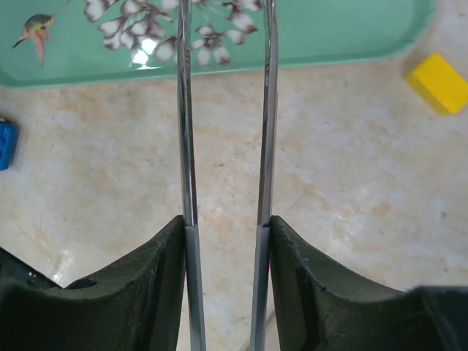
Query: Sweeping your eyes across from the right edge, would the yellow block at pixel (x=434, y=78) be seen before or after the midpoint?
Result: before
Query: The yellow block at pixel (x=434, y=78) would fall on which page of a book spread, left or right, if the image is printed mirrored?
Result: left
